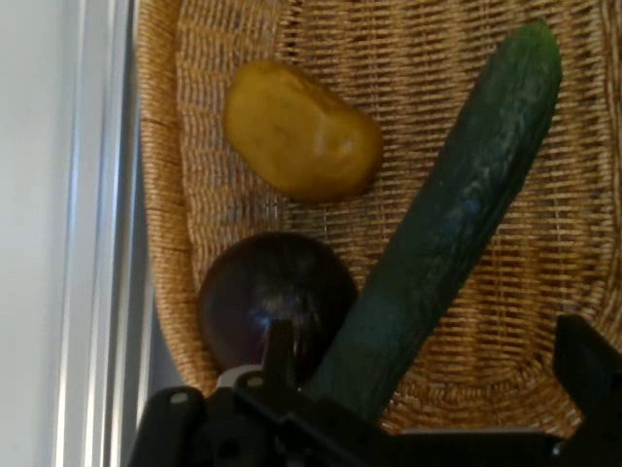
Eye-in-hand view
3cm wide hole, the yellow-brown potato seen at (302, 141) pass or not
no
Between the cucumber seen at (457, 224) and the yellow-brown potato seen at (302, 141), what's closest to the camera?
The cucumber is the nearer one.
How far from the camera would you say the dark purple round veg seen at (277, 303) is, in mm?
It's roughly 271mm from the lens.
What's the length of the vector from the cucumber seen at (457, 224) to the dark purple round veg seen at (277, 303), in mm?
88mm or so.
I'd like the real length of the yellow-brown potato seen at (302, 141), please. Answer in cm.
About 8.8cm, I think.
